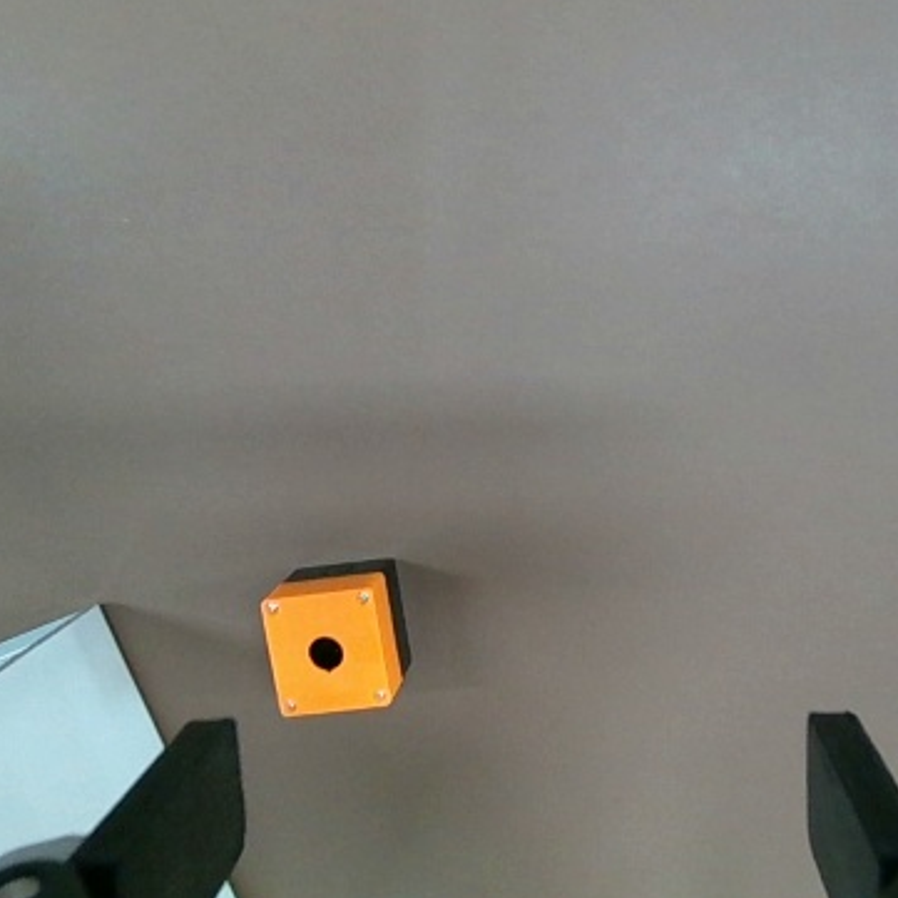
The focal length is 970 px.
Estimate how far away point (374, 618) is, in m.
0.592
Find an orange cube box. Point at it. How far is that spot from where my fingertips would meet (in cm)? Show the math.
Where the fingertips would meet: at (524, 730), depth ≈ 16.4 cm
Orange cube box: at (337, 618), depth ≈ 59.2 cm
Ahead = object depth - fingertip depth = 59.2 - 16.4 = 42.8 cm
Right of the fingertips ≈ -14.4 cm
Down from the fingertips ≈ 8.7 cm
Total distance = √(ahead² + right² + down²) = √(42.8² + (-14.4)² + 8.7²) = 46.0 cm
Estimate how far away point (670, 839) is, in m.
0.673
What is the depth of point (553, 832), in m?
0.675
